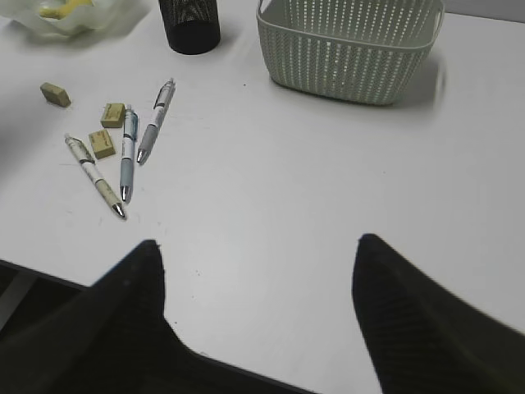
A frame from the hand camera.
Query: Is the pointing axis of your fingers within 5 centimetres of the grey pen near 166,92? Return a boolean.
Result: false
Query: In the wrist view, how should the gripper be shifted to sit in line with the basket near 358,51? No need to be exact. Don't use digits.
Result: right by eleven centimetres, then up by two centimetres
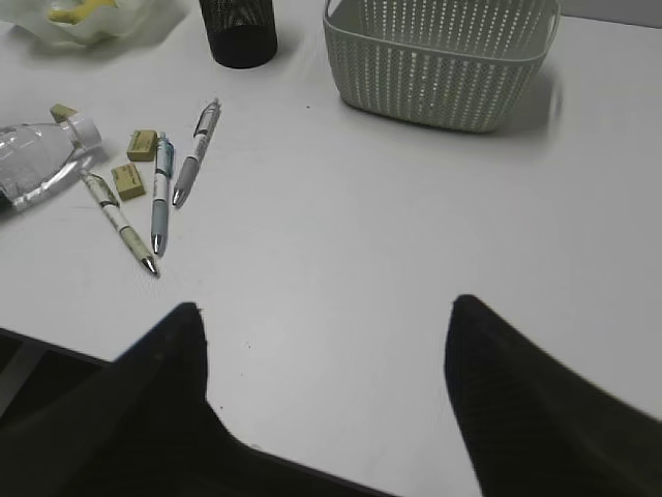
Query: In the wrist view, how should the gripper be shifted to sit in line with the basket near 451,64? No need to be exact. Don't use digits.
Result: right by eleven centimetres, then up by two centimetres
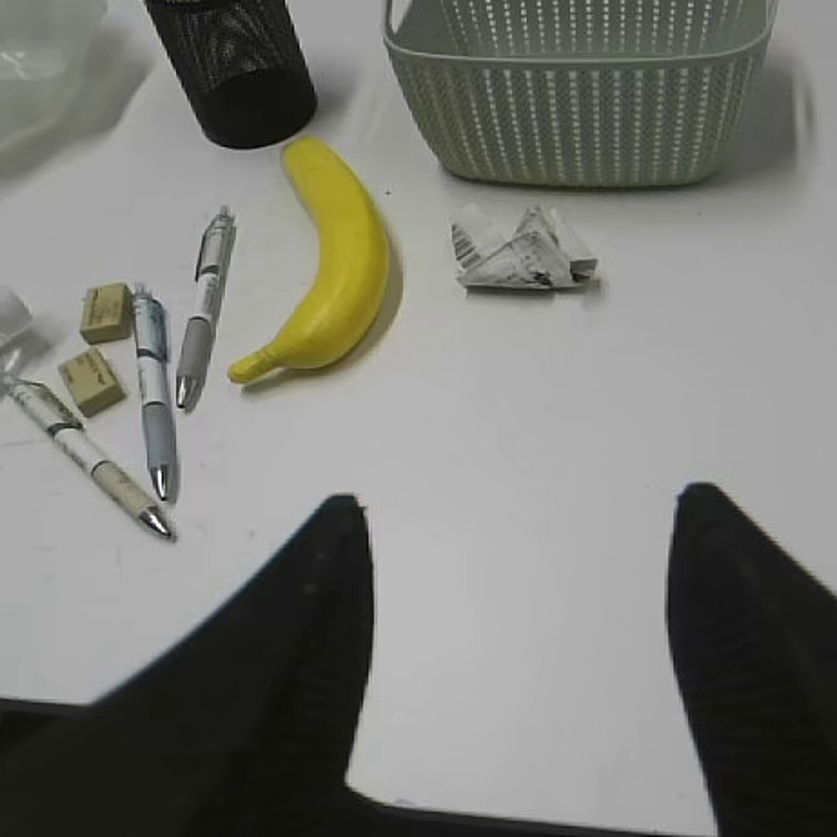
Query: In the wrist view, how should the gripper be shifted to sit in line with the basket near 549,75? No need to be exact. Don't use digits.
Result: right by two centimetres, then up by two centimetres
